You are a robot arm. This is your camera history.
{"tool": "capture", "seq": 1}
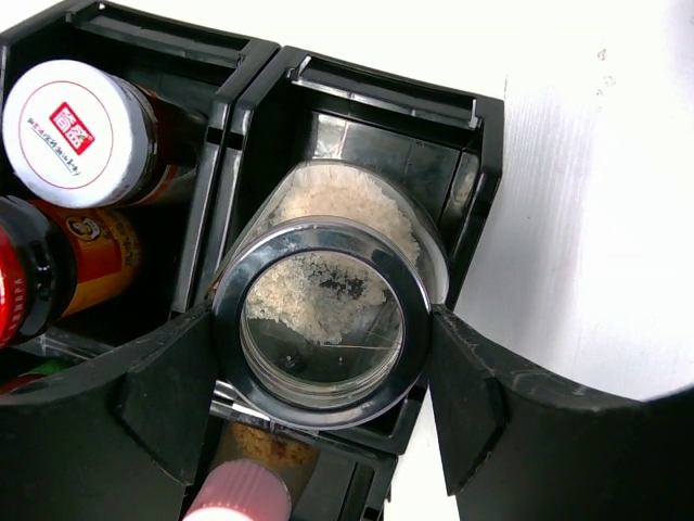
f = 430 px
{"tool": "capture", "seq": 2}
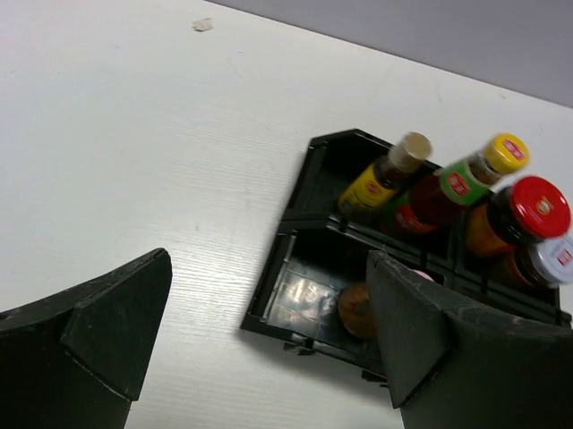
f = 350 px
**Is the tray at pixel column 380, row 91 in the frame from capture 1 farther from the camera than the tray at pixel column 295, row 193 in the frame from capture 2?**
Nope

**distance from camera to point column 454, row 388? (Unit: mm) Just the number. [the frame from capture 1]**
107

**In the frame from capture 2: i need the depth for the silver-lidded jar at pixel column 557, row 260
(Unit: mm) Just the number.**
366

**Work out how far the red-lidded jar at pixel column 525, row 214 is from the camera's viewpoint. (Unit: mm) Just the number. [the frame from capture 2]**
325

